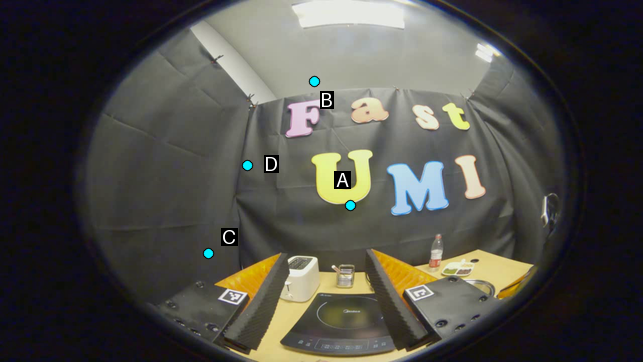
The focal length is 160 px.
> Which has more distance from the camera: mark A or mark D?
mark D
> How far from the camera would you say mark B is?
around 235.4 centimeters
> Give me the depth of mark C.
around 62.5 centimeters
